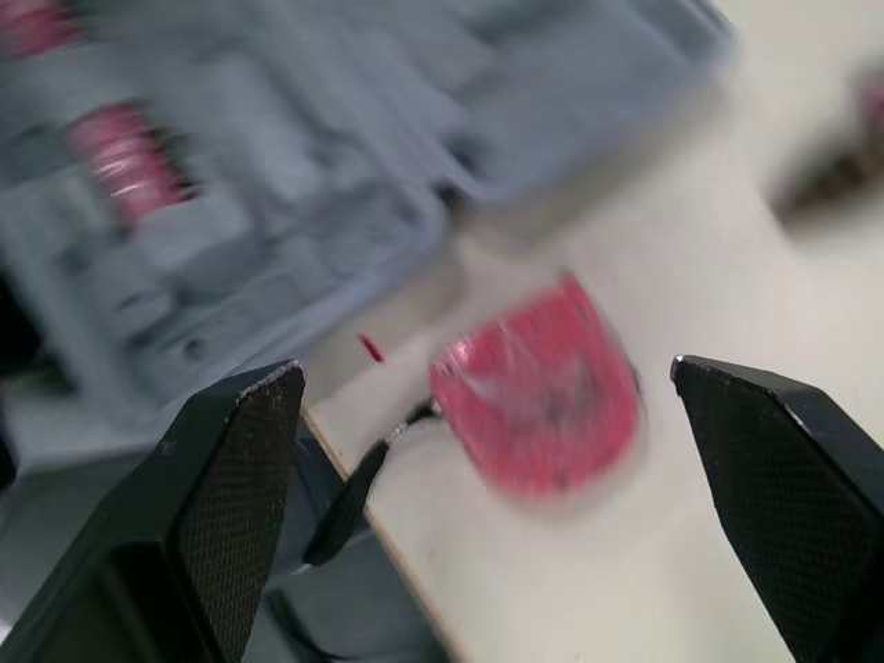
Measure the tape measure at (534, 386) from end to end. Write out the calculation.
Real size ≈ 5.6 cm
Opposite edges: (494, 320), (591, 479)
Size in pixels = √((591 - 494)² + (479 - 320)²) = 186 px
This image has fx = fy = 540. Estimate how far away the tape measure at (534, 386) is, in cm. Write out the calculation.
Distance = focal length × real size / size in pixels = 540 × 5.6 / 186 = 16.3 cm
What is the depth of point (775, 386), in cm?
7.5
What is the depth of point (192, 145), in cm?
19.3
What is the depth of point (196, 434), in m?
0.067
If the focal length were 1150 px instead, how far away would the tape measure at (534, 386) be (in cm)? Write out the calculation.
Distance = focal length × real size / size in pixels = 1150 × 5.6 / 186 = 34.6 cm
